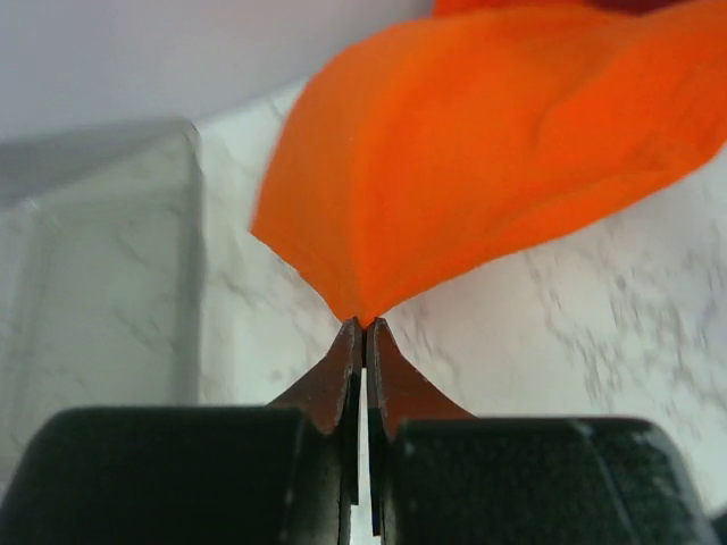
From the camera, how far is the surface at x=66, y=126? Give it in cm. Roughly is fine. 56 cm.
Identify the one closer to the camera: the surface at x=256, y=95 or the surface at x=273, y=481. The surface at x=273, y=481.
How far away does the surface at x=333, y=361 sit from the point where this was shot? Give it in cm. Roughly is fine. 10 cm.
If I'm looking through this camera, how far away is the surface at x=167, y=262? Give it in cm. Roughly is fine. 56 cm.
